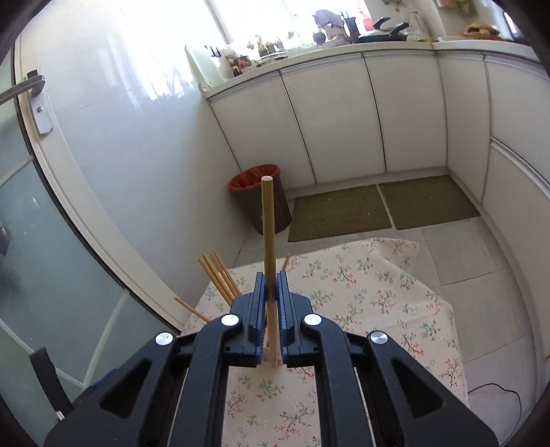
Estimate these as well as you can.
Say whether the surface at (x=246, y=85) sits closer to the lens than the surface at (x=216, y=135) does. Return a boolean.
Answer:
true
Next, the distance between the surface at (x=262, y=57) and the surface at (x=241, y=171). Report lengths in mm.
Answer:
It's about 855 millimetres.
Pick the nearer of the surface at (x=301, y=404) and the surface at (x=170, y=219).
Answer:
The surface at (x=301, y=404) is nearer the lens.
